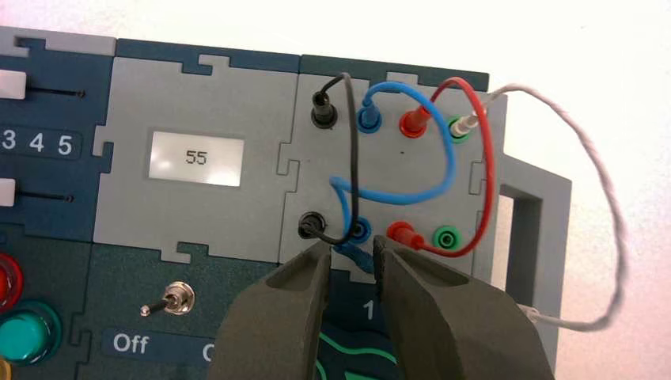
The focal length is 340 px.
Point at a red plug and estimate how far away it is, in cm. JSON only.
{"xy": [413, 120], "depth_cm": 16.5}
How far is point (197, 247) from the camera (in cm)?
17.6
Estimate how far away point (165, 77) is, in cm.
17.8
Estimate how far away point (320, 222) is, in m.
0.173
